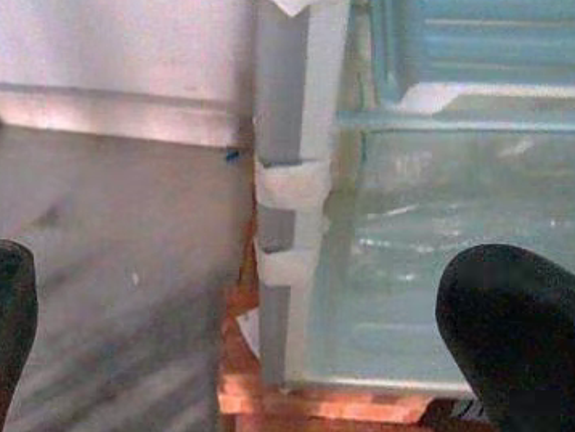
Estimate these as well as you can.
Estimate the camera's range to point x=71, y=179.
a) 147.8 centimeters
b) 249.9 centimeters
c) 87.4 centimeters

c

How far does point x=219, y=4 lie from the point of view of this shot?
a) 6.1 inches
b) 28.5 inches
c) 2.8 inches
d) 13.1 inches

b

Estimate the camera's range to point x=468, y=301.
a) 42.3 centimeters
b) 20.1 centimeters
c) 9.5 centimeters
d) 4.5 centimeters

c

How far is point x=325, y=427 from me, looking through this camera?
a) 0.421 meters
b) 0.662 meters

b

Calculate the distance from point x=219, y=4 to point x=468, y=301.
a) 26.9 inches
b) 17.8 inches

a

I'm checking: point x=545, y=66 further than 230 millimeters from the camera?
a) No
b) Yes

b

